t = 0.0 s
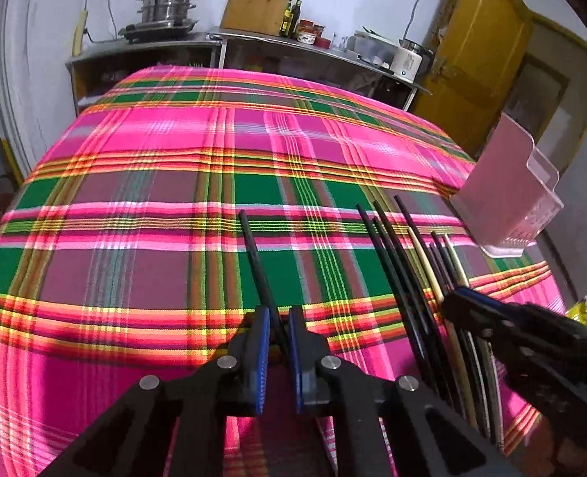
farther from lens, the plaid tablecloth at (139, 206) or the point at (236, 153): point at (236, 153)
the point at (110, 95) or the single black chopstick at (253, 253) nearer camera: single black chopstick at (253, 253)
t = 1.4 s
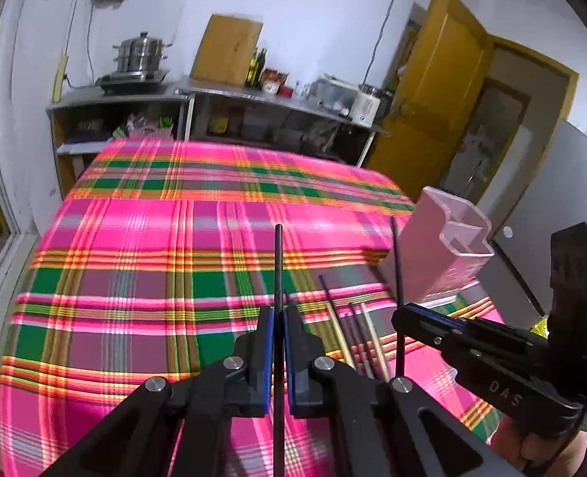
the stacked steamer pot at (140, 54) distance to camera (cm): 77.9
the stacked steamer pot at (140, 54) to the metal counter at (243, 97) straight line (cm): 57.8
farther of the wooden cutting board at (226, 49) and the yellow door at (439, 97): yellow door
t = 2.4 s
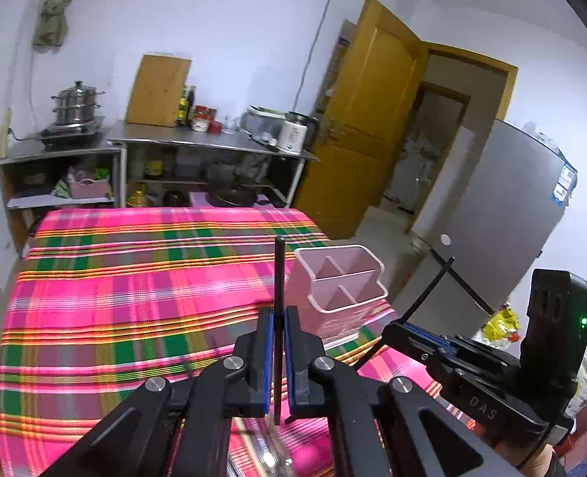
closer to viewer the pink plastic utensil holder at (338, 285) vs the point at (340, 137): pink plastic utensil holder at (338, 285)
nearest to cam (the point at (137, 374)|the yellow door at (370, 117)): point at (137, 374)
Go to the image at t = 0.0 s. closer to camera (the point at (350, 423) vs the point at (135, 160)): point at (350, 423)
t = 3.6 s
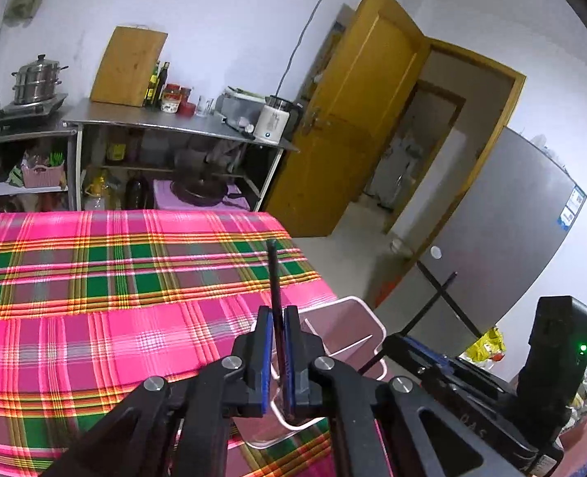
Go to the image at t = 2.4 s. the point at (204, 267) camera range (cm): 45.7
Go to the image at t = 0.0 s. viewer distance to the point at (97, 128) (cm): 19.2
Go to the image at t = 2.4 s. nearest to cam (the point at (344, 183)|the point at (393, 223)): point at (344, 183)
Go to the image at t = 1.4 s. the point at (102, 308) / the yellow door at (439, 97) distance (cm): 198.8
